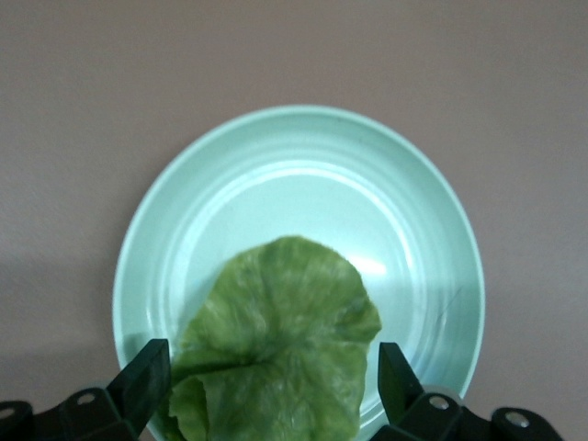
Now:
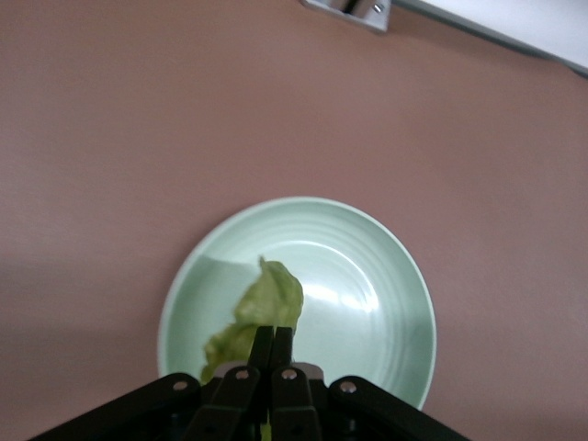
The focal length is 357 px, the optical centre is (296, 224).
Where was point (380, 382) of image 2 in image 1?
[417, 354]
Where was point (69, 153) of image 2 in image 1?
out of view
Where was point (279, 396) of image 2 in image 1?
on the gripper
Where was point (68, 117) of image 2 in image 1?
out of view
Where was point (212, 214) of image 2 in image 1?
[175, 142]
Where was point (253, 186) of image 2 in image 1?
[229, 104]
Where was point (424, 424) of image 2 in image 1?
on the gripper
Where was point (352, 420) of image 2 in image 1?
on the gripper
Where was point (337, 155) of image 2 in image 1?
[339, 64]
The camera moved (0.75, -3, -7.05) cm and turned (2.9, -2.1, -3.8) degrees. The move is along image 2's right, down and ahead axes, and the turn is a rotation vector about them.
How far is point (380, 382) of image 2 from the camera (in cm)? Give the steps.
In image 1: (417, 354)
Lens distortion: small
Without the rotation = (417, 354) rotated by (-2.9, 2.1, 3.8) degrees = (425, 385)
Shift in x = 425 - 380 = 45 px
Pixels from centre = 425 - 296 = 129 px
Depth = (focal length * move right - pixels from centre * move ahead) / shift = (357 * 0.75 - 129 * (-7.05)) / 45 = (267.75 - (-909.45)) / 45 = 1177.2 / 45 = 26.2 cm
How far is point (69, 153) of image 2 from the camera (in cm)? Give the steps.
In image 1: out of view, so can't triangulate
Depth ≈ 24.2 cm
